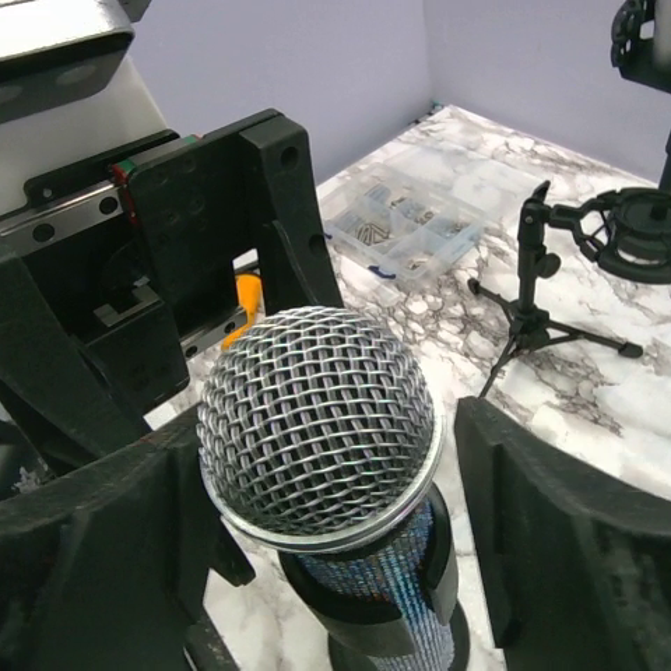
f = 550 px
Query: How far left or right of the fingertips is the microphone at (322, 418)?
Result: left: 0.3 cm
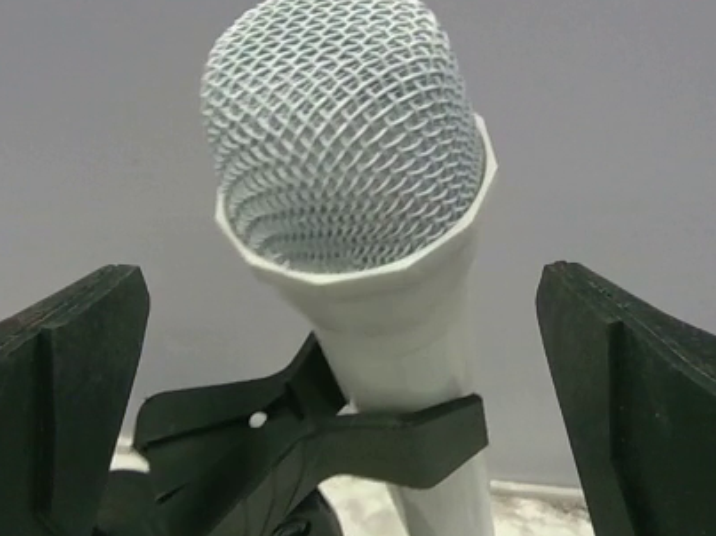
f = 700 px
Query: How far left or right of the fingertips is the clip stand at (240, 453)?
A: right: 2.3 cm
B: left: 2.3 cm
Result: B
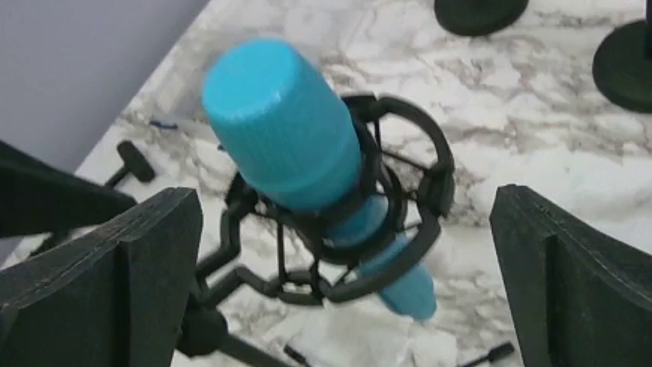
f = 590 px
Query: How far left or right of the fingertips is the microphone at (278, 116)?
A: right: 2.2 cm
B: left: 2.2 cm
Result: B
